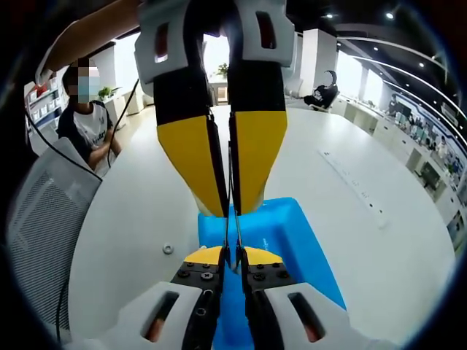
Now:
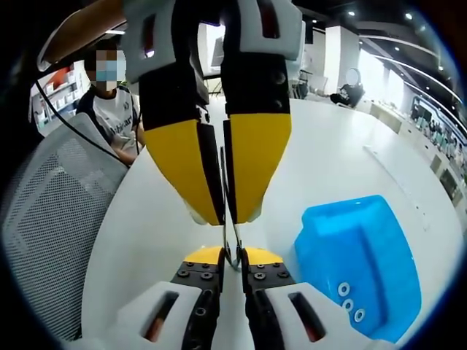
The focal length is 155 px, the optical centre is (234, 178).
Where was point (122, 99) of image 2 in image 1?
[99, 114]
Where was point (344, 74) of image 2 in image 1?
[319, 76]
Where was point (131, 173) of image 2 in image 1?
[103, 184]
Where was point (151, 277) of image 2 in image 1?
[112, 258]
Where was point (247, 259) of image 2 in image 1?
on the gripper
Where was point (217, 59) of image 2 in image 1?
hidden
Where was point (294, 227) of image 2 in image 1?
hidden
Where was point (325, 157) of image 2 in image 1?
hidden
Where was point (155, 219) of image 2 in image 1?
[117, 218]
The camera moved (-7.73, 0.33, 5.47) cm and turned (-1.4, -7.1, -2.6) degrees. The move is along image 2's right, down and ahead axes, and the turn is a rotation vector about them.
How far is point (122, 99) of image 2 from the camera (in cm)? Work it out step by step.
In image 1: (99, 114)
Lens distortion: too large to triangulate
Depth by eye ≈ 56.6 cm
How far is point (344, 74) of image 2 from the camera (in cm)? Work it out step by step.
In image 1: (319, 76)
Lens distortion: too large to triangulate
Depth by eye ≈ 237.4 cm
